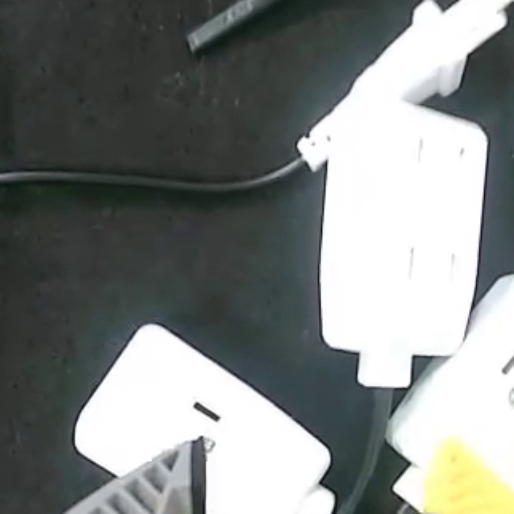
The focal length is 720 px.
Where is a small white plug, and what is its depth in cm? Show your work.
Location: (404, 184)
Edges: (387, 386), (412, 106)
Size in the image = √((412 − 387)² + (386 − 106)²) = 281 px
Actual size ≈ 5.6 cm
Distance from the camera = focal length × actual size / size in the image = 720 × 5.6 / 281 = 14.3 cm
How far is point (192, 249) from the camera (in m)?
0.16
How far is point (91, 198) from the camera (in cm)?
16.3
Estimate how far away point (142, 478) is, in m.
0.12
